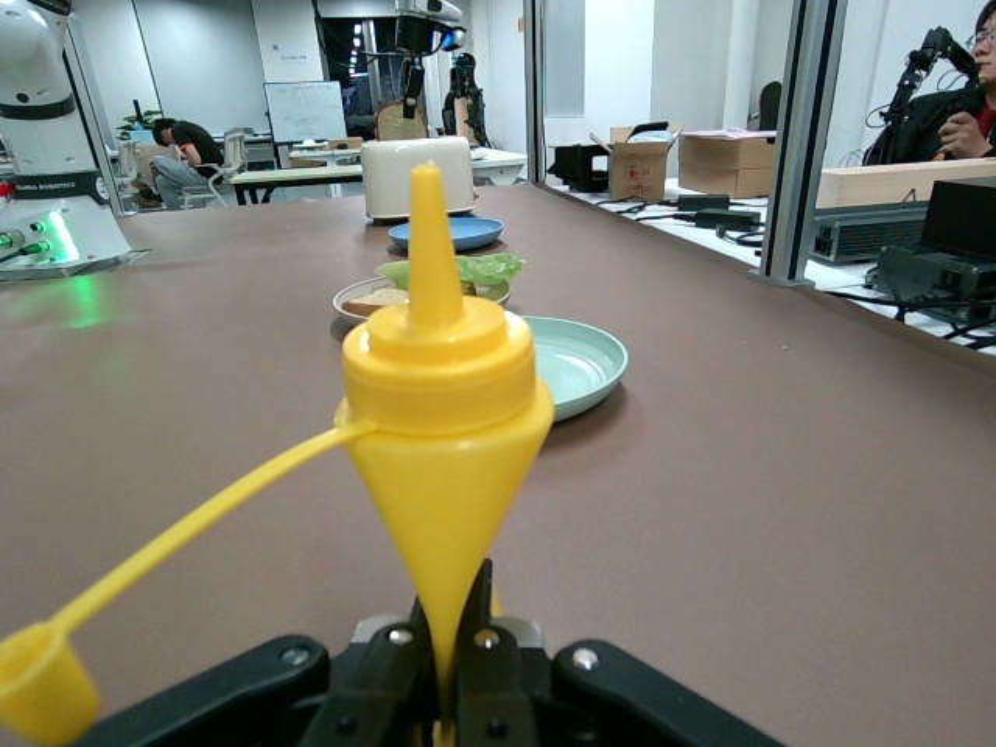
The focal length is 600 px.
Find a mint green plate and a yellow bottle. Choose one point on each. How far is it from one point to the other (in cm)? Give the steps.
Mint green plate: at (582, 361), depth ≈ 51.2 cm
Yellow bottle: at (455, 400), depth ≈ 10.2 cm
Difference across the image ≈ 7.8 cm
Depth difference = 51.2 − 10.2 = 41.0 cm
Distance = √(difference across the image² + depth difference²) = √(7.8² + 41.0²) = 41.7 cm
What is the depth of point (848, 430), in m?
0.407
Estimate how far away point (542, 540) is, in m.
0.317
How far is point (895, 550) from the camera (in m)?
0.298
